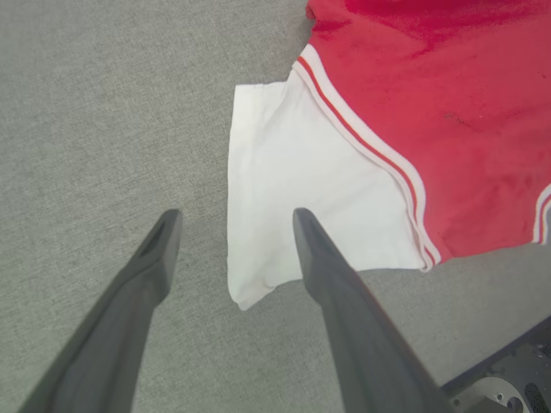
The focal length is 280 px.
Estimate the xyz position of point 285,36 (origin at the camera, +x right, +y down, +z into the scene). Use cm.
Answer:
(0.7, -12.6, 20.4)

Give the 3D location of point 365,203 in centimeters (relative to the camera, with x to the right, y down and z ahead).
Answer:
(5.7, -0.2, 18.7)

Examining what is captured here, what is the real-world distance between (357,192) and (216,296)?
11.1cm

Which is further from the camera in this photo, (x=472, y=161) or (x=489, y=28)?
(x=489, y=28)

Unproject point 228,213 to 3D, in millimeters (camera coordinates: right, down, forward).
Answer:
(-29, 4, 174)

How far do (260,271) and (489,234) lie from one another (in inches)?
5.99

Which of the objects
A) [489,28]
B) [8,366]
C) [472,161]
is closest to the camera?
[8,366]

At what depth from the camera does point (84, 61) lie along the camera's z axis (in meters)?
0.186

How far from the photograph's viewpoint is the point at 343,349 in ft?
0.218

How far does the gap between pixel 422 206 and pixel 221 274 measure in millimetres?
136

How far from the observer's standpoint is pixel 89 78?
183mm

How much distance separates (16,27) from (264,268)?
26.7 centimetres

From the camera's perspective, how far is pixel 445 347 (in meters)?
0.192

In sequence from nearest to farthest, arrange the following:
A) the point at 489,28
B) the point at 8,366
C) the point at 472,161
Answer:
the point at 8,366 < the point at 472,161 < the point at 489,28

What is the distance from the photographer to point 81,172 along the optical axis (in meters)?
0.170

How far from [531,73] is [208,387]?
324 millimetres

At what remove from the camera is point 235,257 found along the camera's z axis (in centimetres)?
17.2

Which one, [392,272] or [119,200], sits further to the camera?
[392,272]

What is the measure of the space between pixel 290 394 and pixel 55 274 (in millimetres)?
161

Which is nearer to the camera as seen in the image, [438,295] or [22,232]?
[22,232]

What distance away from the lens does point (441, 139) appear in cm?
20.1

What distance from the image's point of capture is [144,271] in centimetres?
7.7

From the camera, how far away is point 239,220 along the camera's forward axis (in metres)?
0.174
